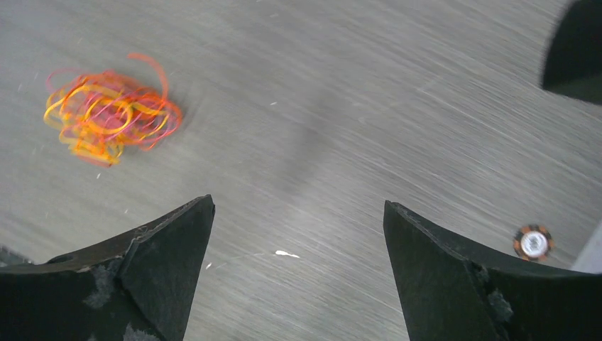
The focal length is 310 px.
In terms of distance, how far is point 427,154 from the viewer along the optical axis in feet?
1.079

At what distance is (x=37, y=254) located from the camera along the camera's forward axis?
0.352m

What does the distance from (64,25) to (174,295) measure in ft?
1.200

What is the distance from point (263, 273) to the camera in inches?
13.62

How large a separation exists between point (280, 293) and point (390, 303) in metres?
0.124

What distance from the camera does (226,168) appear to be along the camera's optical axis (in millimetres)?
337

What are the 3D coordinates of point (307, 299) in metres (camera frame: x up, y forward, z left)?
(-0.145, 0.347, -0.006)

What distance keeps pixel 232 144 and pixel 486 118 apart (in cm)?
27.3

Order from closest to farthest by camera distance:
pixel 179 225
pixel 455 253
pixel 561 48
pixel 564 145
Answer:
pixel 455 253
pixel 179 225
pixel 561 48
pixel 564 145

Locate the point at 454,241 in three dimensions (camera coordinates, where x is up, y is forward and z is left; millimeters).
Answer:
(-21, 94, -47)

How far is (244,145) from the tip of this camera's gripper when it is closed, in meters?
0.199

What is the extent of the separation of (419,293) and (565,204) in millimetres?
332

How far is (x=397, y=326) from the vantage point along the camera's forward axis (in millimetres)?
346

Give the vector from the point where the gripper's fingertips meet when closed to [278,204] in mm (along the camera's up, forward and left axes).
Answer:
(-20, 189, 23)

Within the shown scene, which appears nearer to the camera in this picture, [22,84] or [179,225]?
[179,225]

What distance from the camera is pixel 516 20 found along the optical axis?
0.314m

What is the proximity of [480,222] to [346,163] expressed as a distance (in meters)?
0.161

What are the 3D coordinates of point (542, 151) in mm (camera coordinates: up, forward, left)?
(21, 325, -256)

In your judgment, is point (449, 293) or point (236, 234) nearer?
point (449, 293)

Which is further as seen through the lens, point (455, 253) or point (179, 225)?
point (179, 225)

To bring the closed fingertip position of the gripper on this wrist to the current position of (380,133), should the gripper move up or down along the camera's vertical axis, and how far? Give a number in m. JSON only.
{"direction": "up", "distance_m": 0.058}

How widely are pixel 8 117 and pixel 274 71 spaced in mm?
302

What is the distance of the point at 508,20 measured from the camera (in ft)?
1.031

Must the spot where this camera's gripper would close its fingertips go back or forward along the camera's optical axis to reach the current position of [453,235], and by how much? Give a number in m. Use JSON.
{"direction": "back", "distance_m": 0.049}

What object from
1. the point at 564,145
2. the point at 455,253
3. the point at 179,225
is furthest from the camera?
the point at 564,145

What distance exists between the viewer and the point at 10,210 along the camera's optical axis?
13.72 inches

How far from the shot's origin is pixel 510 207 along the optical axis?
1.085 feet
